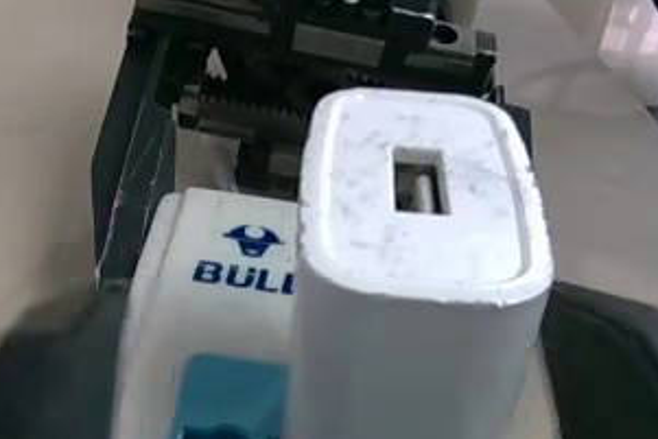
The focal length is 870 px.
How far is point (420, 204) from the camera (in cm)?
9.4
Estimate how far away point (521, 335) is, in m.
0.078
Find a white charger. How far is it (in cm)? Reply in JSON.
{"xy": [423, 287], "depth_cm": 7.7}
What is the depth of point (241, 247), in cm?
14.9
